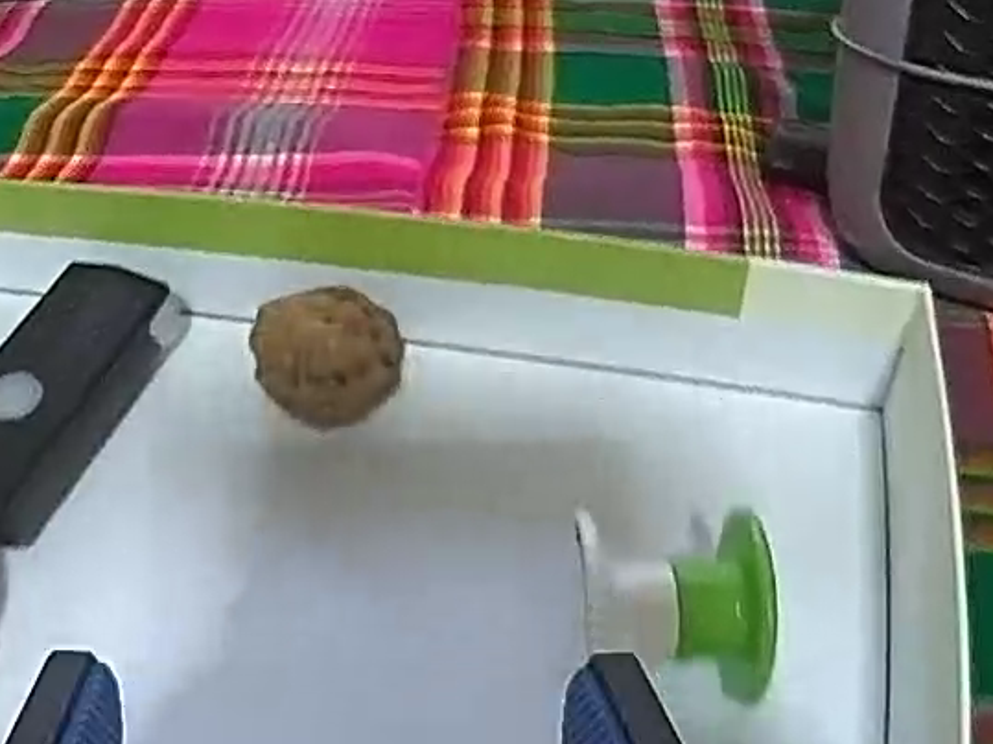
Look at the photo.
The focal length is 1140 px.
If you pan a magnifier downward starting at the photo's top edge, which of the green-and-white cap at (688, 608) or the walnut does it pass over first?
the walnut
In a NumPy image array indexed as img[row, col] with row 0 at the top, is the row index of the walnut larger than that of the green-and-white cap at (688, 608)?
no
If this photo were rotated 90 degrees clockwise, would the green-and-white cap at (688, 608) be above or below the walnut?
below
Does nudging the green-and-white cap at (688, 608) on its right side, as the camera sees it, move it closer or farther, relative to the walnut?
closer
